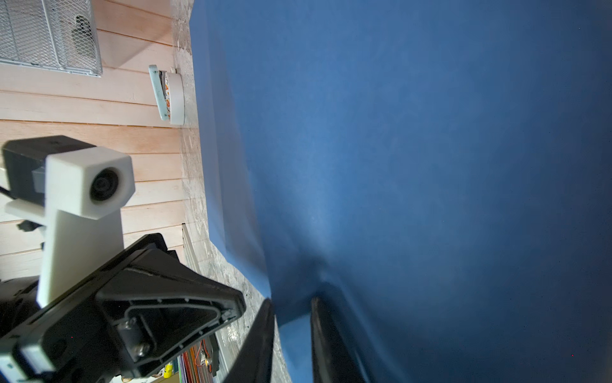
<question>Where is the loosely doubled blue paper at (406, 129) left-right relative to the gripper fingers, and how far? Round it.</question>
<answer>Right: 1 in</answer>
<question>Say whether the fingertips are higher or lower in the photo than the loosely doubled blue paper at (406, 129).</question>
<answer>Lower</answer>
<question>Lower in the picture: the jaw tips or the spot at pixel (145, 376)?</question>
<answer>The spot at pixel (145, 376)</answer>
